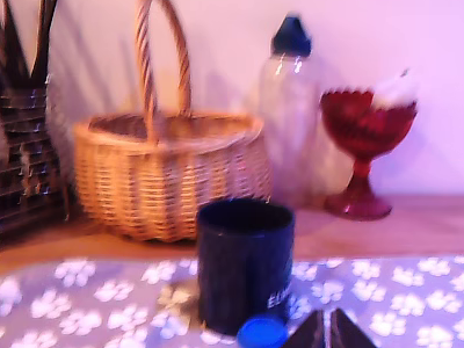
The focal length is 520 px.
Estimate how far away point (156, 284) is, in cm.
49.5
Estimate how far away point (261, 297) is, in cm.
42.0
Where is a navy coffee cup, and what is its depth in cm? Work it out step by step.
Position in the image: (256, 277)
Opposite edges: (198, 266), (291, 266)
Size in pixels = 291 - 198 = 93 px
Real size ~ 7.6 cm
Distance from the camera = focal length * real size / size in pixels = 520 * 7.6 / 93 = 42.5 cm
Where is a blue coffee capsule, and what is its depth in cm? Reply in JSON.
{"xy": [263, 333], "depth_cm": 37.4}
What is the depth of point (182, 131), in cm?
68.3
